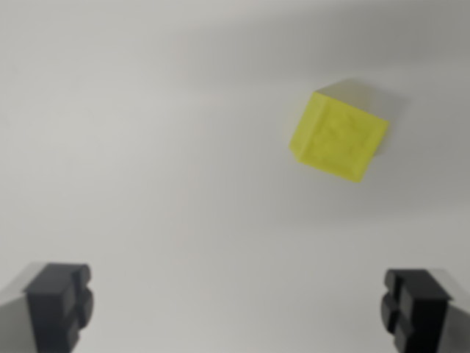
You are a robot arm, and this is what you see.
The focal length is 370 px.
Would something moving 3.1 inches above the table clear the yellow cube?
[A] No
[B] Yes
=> [B] Yes
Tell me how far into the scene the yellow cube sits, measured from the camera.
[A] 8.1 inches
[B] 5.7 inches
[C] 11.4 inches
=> [C] 11.4 inches
